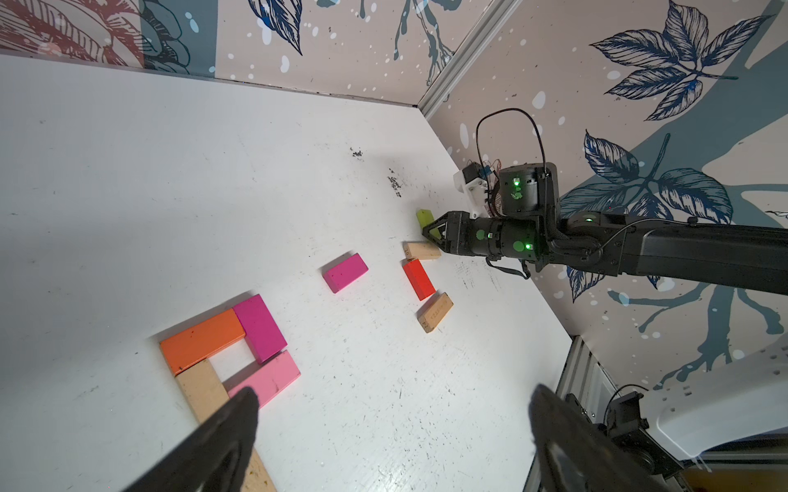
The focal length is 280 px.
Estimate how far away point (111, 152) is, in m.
0.292
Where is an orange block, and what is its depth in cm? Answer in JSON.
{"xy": [195, 344], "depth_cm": 24.5}
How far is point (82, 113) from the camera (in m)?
0.293
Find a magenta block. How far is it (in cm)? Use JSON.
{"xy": [351, 269], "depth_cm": 38.0}
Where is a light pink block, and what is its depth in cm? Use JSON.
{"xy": [272, 378], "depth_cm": 26.6}
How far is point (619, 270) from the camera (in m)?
0.326
